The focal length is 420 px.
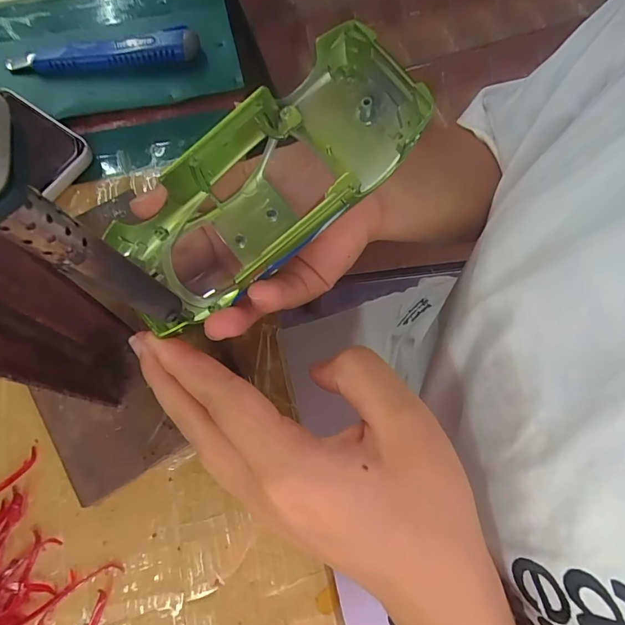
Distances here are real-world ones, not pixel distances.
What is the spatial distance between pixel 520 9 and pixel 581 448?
0.815 meters

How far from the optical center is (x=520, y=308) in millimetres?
202

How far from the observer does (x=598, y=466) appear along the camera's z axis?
164mm

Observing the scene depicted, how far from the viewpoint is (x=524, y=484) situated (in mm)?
187

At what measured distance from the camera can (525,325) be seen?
0.657 feet

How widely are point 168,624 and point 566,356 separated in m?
0.220

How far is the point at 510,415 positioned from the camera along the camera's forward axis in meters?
0.202

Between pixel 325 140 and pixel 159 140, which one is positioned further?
pixel 159 140

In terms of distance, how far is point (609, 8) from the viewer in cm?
23.7

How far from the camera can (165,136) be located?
0.910ft

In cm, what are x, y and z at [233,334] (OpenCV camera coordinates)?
(-3.2, 0.9, 16.2)

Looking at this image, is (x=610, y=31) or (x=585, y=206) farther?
(x=610, y=31)

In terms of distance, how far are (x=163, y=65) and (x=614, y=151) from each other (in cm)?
27.1

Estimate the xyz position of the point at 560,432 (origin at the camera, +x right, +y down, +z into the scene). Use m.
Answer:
(0.103, 0.051, 0.179)

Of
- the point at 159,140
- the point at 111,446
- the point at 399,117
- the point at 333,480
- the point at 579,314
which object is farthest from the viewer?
the point at 159,140

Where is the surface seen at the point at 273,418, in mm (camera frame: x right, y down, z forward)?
(-14, 37, 142)

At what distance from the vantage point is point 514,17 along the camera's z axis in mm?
733

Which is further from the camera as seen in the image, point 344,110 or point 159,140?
point 159,140

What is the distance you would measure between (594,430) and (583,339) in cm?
3.7

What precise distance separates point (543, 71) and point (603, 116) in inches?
3.50

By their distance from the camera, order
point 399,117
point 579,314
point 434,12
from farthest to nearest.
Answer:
1. point 434,12
2. point 579,314
3. point 399,117

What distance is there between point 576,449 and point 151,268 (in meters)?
0.193

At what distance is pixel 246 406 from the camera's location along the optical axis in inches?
5.63
